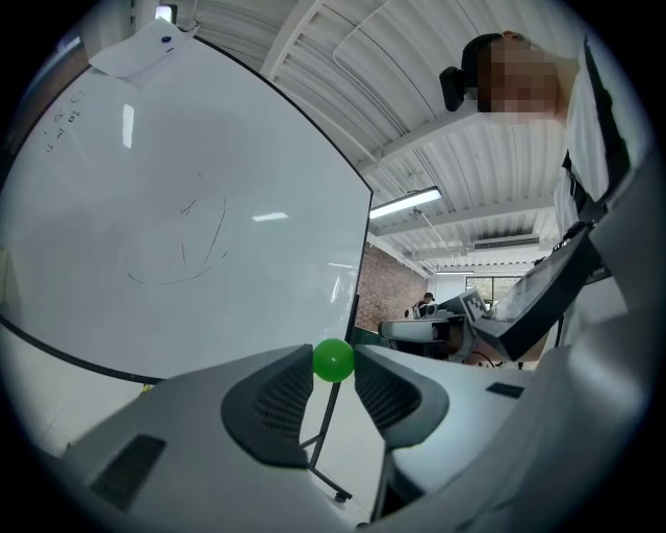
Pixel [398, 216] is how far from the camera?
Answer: around 3.45 m
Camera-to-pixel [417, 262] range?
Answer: around 5.49 m
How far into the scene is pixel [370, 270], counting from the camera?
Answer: around 4.10 m
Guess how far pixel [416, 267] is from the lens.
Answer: around 5.42 m
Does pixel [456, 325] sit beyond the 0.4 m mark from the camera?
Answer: no
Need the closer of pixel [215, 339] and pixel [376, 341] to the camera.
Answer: pixel [215, 339]
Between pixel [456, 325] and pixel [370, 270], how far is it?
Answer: around 3.97 m
